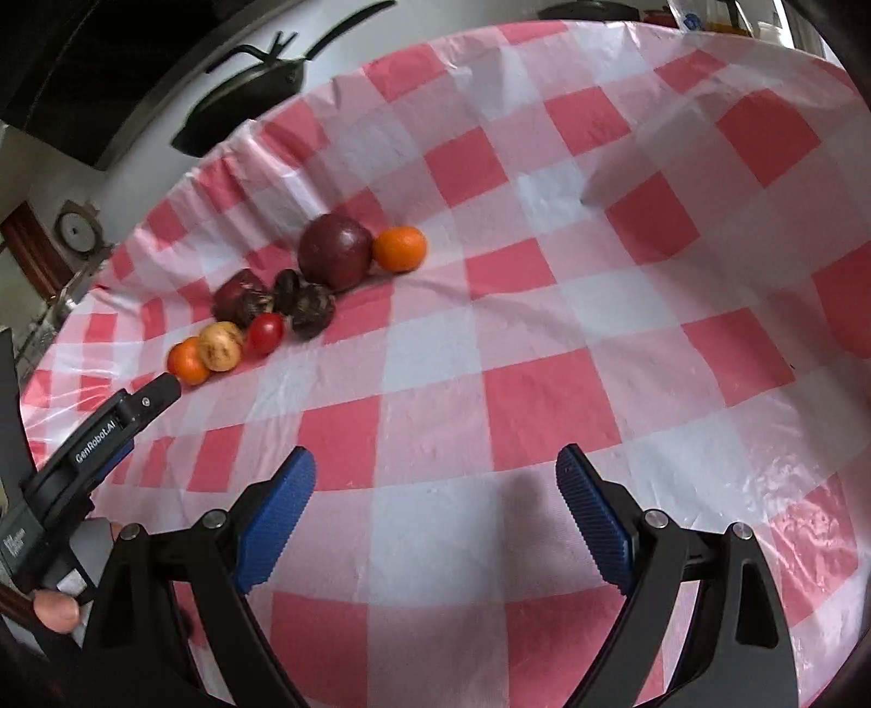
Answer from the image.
Quick check: width of the orange at 400,249 (meters)? Just the number. -> 0.041
Need the farther of the red-and-white checked cloth and the orange at 400,249 from the camera. -> orange
